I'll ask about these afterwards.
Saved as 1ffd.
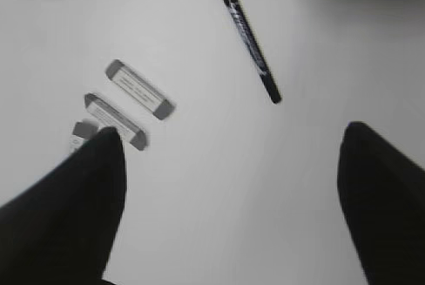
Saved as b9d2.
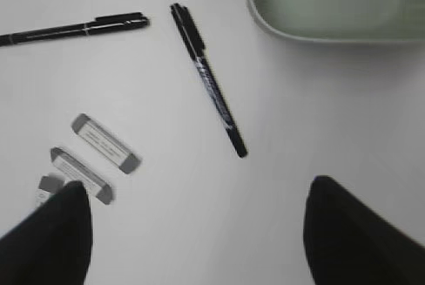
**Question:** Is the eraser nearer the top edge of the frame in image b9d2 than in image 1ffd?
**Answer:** no

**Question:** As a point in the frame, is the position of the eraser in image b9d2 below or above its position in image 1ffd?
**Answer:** below

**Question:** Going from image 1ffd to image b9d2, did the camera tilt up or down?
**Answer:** up

